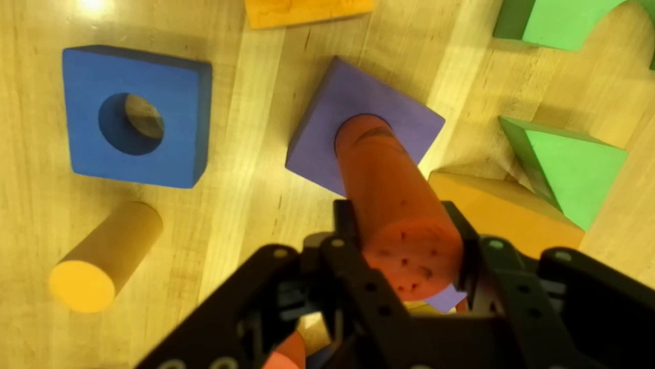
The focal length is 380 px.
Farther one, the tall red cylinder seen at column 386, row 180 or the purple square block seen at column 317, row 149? The farther one is the purple square block.
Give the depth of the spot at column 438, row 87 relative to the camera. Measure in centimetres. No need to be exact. Estimated at 26 centimetres.
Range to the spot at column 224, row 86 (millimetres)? Estimated at 252 millimetres.
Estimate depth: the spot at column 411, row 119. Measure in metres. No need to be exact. It's about 0.23 metres away.
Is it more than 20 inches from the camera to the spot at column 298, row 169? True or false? false
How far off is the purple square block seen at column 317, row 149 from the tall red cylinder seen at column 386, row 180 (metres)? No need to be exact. My estimate is 0.09 metres.
